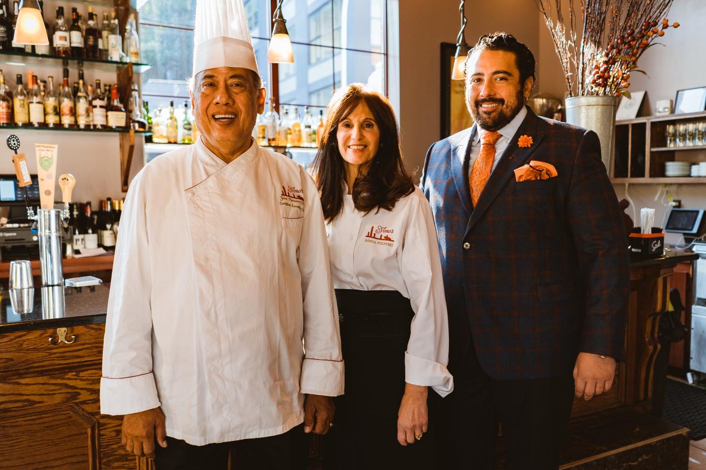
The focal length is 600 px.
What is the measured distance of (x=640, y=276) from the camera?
2.72 meters

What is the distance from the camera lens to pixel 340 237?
163 cm

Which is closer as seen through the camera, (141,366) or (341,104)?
(141,366)

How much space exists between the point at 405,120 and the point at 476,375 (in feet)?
11.7

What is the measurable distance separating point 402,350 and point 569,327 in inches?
19.4

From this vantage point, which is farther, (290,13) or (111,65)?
(290,13)

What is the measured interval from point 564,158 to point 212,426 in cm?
116

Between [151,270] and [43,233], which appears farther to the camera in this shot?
[43,233]

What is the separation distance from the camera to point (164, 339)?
1322 millimetres

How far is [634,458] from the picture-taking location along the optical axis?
2.53 m

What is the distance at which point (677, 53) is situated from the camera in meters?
4.79

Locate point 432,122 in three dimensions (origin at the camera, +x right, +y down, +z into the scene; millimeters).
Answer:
(685, -968, 5159)

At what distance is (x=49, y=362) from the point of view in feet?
5.76

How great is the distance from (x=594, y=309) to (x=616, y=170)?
12.6 feet

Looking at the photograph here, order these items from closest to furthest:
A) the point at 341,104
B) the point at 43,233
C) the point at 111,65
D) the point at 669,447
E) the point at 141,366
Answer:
the point at 141,366, the point at 341,104, the point at 43,233, the point at 669,447, the point at 111,65

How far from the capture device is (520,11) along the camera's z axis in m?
5.65

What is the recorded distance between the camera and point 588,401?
104 inches

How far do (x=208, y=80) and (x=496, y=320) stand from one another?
994 millimetres

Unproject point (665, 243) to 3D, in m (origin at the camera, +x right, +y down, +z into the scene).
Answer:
(2.56, 0.07, 4.89)

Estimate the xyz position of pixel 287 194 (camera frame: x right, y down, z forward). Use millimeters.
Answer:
(-156, -96, 1438)

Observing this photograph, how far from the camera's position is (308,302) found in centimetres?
149

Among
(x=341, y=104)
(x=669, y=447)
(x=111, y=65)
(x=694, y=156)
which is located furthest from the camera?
(x=694, y=156)

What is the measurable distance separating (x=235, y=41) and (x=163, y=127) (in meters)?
3.00
